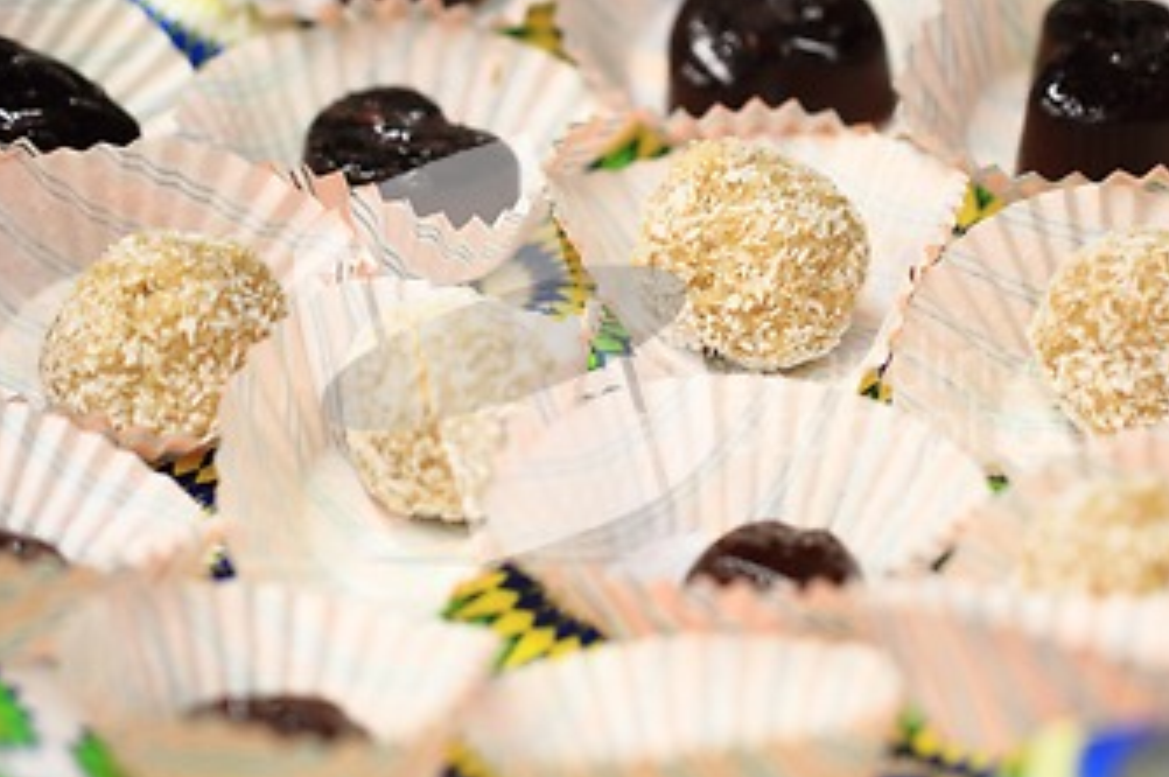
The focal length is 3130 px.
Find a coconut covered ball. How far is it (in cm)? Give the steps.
Location: (159, 330)
Edges: (47, 400), (264, 264)
Size in pixels = √((264 − 47)² + (400 − 264)²) = 256 px
True size ≈ 3.1 cm
Depth = focal length × true size ÷ size in pixels = 3130 × 3.1 ÷ 256 = 37.9 cm
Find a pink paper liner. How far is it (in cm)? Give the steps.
Location: (271, 663)
Edges: (61, 677), (460, 719)
Size in pixels = √((460 − 61)² + (719 − 677)²) = 401 px
True size ≈ 4.3 cm
Depth = focal length × true size ÷ size in pixels = 3130 × 4.3 ÷ 401 = 33.6 cm
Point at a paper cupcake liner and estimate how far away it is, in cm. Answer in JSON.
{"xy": [1009, 285], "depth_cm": 40.3}
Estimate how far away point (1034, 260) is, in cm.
40.5
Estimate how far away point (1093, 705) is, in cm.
31.2
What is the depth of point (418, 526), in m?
0.38
